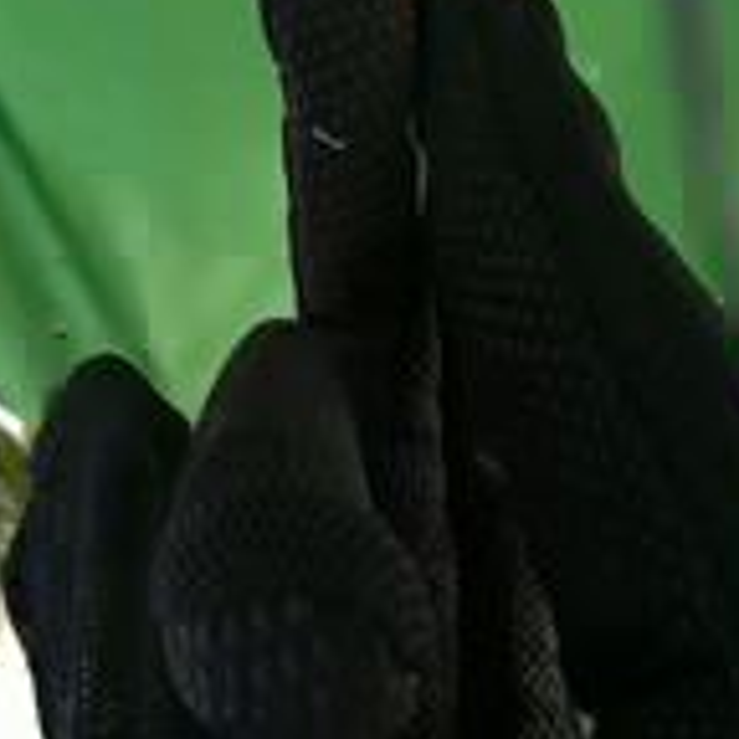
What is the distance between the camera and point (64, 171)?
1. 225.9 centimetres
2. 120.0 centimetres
2.
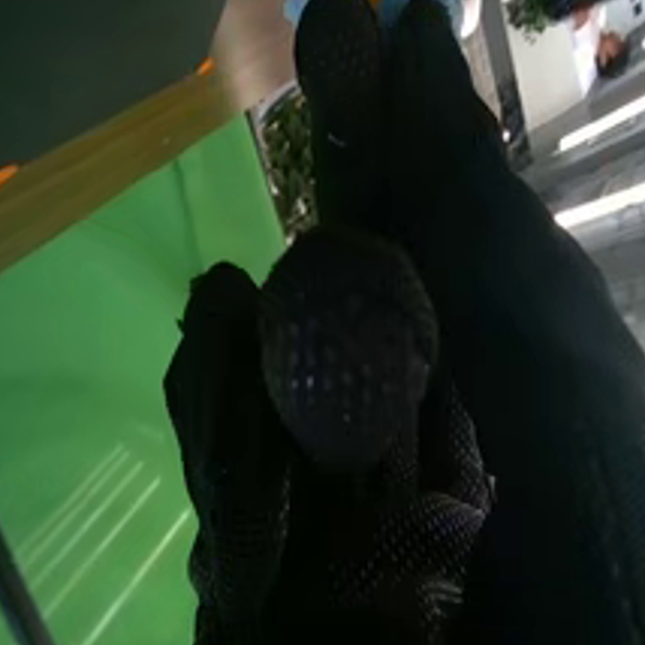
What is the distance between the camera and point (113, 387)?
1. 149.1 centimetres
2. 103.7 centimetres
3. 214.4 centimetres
2.
